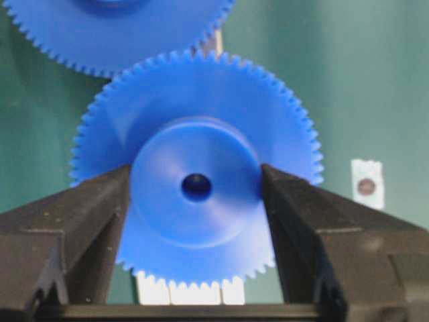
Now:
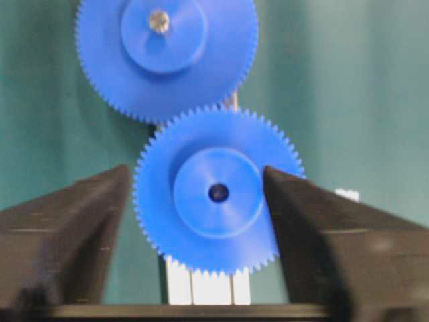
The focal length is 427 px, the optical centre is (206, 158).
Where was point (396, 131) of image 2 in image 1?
out of view
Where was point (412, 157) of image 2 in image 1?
out of view
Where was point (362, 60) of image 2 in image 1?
out of view
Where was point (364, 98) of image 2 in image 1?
out of view
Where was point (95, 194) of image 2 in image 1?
on the gripper
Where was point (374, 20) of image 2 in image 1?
out of view
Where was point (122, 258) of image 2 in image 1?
hidden
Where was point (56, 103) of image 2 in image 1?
out of view
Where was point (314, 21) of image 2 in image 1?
out of view
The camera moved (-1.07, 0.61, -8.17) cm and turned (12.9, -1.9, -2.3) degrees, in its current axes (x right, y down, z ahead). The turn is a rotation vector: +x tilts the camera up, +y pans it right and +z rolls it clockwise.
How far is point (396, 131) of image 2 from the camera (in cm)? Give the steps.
In image 1: out of view, so can't triangulate
Depth by eye ≈ 30.6 cm
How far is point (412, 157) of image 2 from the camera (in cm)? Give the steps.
In image 1: out of view, so can't triangulate
Depth by eye ≈ 30.3 cm
